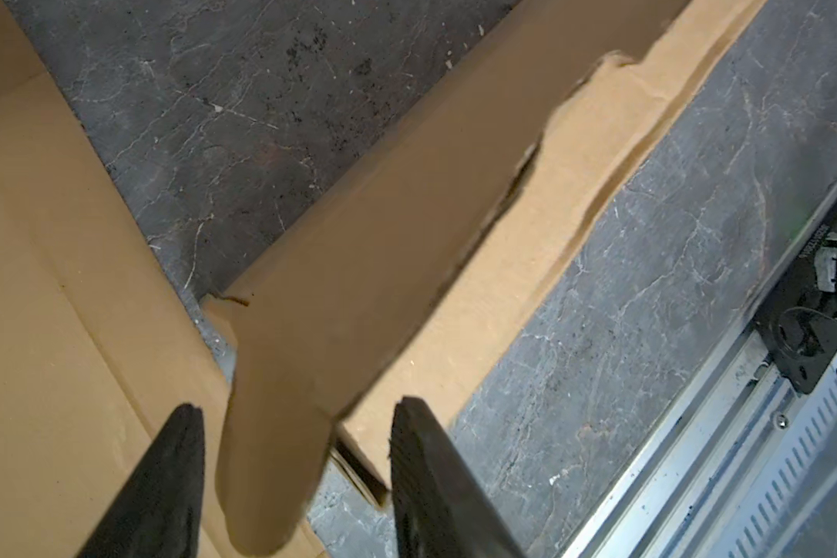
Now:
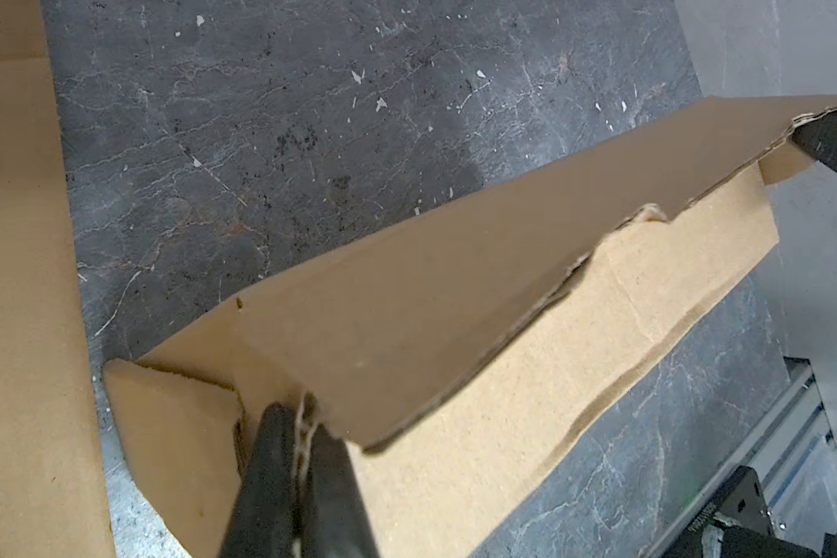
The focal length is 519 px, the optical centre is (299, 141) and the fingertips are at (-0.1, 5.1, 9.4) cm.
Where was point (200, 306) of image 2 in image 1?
[264, 233]
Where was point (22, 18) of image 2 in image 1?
[9, 44]
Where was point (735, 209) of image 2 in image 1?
out of view
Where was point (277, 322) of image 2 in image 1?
[278, 306]
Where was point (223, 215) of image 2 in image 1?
[259, 145]
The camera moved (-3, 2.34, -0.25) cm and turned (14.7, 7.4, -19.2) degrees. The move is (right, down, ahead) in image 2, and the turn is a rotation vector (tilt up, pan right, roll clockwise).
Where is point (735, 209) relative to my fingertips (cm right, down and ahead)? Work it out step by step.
In image 1: out of view, so can't triangulate
Estimated depth ~ 22.6 cm
Right of the camera ~ 19.0 cm
Down from the camera ~ 2.8 cm
From the fingertips = (right, down, depth) - fingertips = (19.0, 2.8, 22.6) - (-0.1, 5.1, 9.4) = (19.1, -2.3, 13.2) cm
Between the fingers? no
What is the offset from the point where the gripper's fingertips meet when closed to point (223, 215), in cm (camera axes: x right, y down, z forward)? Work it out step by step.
In image 1: (259, 145)
Lens distortion: small
With the camera's turn undone = (259, 145) rotated by (-14.7, -7.4, 19.2) degrees = (167, 254)
Parallax in x = 167 - 223 = -56 px
Pixels from centre = 167 - 299 = -132 px
Depth = (focal length * move right - pixels from centre * move ahead) / parallax = (519 * (-3) - (-132) * (-0.25)) / (-56) = (-1557 - 33) / (-56) = -1590 / (-56) = 28.4 cm
Right of the camera ~ -4.1 cm
Down from the camera ~ 3.8 cm
From the fingertips = (right, down, depth) - fingertips = (-4.1, 3.8, 28.4) - (-0.1, 5.1, 9.4) = (-4.0, -1.3, 19.0) cm
Between the fingers? no
